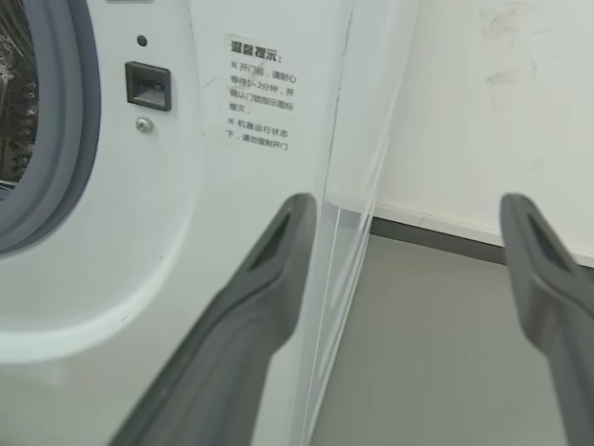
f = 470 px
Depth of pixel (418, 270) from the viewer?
897 mm.

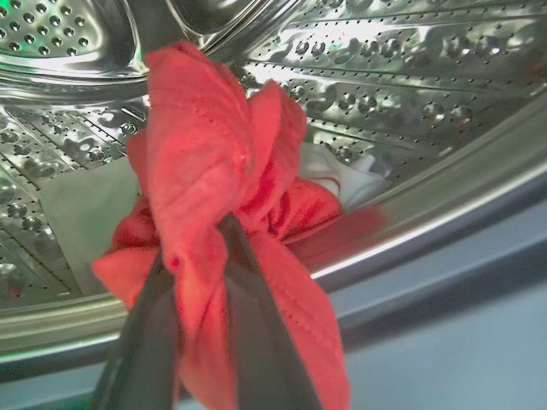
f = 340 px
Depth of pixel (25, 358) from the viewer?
121 mm.

